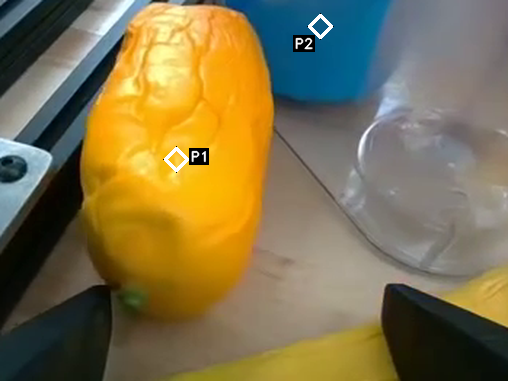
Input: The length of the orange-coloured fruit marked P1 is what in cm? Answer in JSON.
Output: {"value_cm": 8.4}
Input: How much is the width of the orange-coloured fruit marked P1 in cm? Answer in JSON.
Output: {"value_cm": 4.5}
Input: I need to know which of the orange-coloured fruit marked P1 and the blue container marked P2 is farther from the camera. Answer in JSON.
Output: {"value": "blue container"}
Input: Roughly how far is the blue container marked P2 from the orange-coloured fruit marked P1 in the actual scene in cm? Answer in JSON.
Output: {"value_cm": 9.2}
